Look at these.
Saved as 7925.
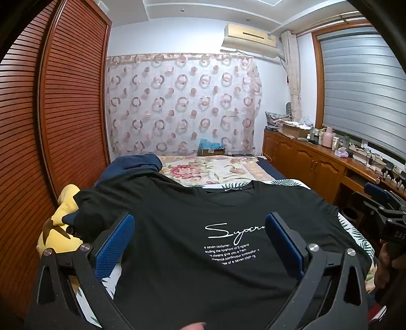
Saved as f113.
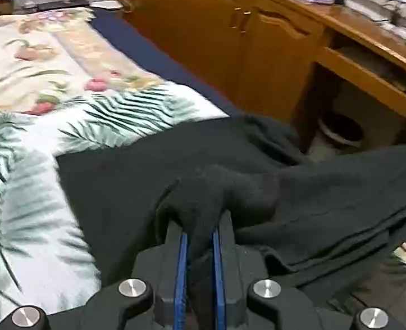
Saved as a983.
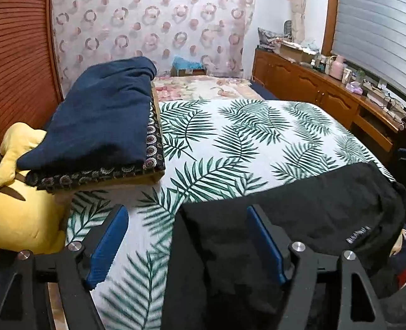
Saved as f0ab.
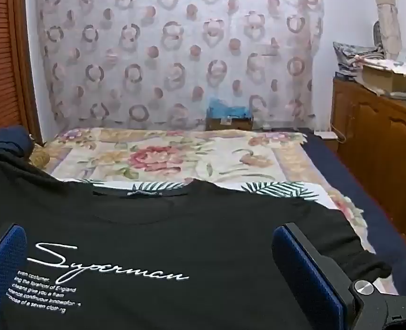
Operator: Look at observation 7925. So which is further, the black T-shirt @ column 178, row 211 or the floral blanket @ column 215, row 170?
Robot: floral blanket
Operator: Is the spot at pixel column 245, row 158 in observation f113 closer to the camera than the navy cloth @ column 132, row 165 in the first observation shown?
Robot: yes
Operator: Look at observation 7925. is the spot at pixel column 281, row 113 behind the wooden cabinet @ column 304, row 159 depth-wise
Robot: yes
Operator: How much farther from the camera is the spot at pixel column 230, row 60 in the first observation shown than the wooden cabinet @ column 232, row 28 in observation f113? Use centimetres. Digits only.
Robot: 31
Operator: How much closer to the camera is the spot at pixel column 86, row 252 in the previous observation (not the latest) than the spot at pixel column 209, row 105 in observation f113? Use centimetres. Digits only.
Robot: 36
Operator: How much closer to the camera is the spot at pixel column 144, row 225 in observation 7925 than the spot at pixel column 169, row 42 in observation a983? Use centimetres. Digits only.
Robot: 142
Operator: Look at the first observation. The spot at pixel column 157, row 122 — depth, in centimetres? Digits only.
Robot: 195
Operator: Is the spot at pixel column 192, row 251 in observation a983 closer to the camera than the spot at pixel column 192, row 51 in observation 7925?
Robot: yes
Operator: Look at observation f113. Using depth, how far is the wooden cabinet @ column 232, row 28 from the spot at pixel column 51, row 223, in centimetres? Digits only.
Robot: 134
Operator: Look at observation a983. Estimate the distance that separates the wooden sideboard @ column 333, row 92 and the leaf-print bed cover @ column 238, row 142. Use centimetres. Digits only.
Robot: 141
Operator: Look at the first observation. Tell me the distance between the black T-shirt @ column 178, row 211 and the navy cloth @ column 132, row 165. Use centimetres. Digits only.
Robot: 17
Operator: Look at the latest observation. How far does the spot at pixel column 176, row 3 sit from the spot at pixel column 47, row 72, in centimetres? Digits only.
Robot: 115
